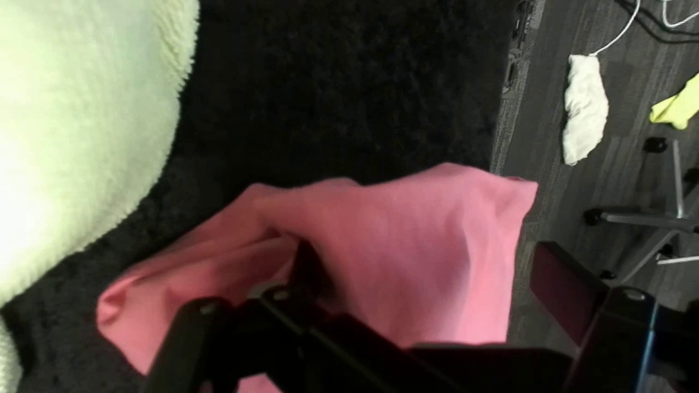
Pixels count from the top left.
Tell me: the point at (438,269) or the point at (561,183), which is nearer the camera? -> Out of the point at (438,269) and the point at (561,183), closest to the camera is the point at (438,269).
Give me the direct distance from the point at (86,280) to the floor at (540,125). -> Measured in 3D, the distance from the point at (86,280) to the floor at (540,125) is 155.4 centimeters.
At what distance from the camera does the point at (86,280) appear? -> The point at (86,280) appears at a camera distance of 16.6 centimeters.
